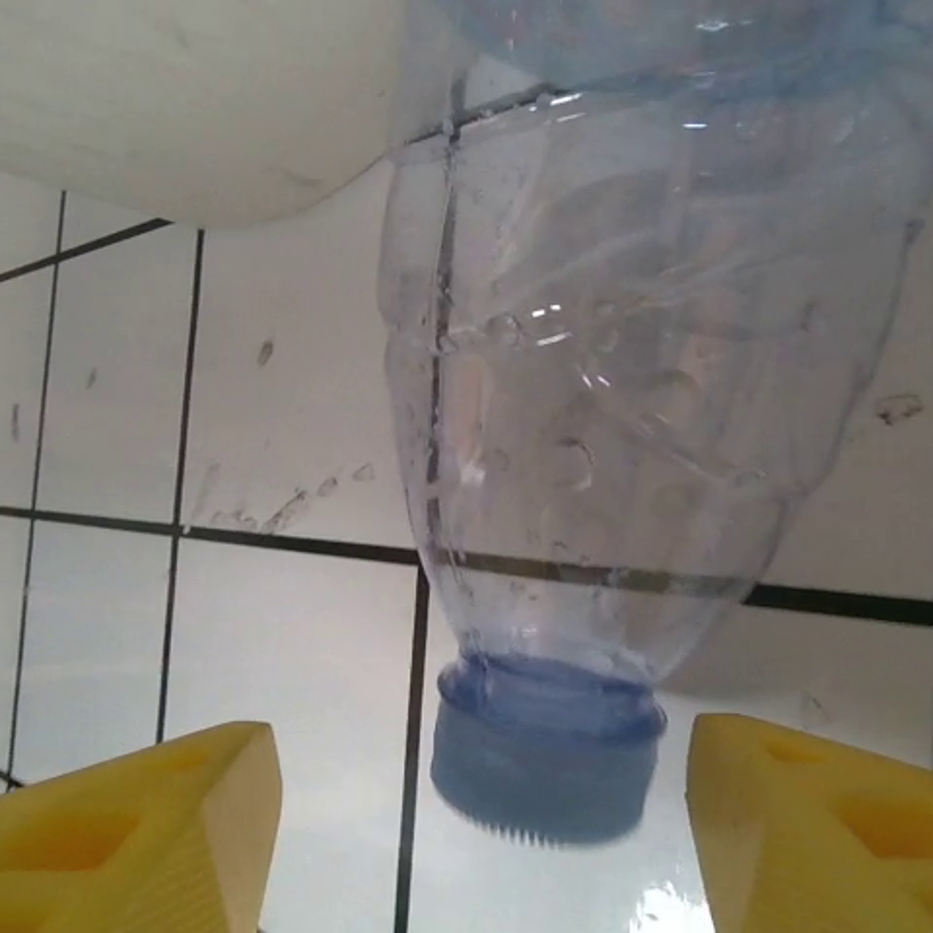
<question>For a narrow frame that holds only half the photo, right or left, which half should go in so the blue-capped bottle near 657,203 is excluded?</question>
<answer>left</answer>
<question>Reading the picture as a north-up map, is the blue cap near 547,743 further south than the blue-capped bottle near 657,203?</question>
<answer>yes</answer>
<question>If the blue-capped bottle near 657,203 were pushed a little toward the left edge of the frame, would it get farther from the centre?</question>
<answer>no</answer>
